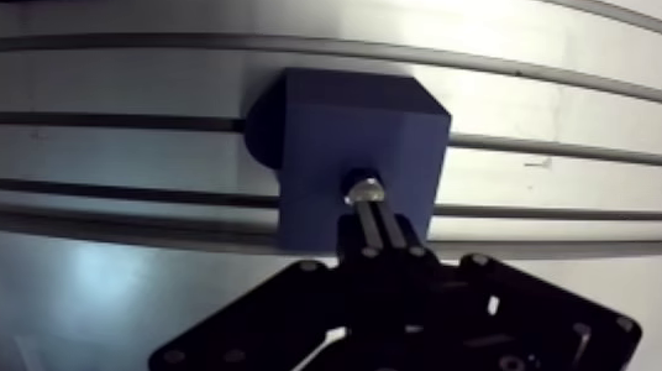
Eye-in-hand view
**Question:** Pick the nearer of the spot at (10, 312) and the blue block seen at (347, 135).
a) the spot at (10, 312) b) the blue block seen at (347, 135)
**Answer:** b

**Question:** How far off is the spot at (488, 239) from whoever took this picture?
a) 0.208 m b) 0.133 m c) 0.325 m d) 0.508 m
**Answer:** c

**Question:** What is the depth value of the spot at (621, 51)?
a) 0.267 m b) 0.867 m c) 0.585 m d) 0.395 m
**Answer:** a

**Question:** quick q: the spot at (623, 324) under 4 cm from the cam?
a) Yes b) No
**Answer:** b

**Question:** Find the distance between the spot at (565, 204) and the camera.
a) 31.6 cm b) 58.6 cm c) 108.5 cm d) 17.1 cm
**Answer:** a

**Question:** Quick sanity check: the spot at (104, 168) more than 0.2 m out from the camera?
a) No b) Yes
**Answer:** b

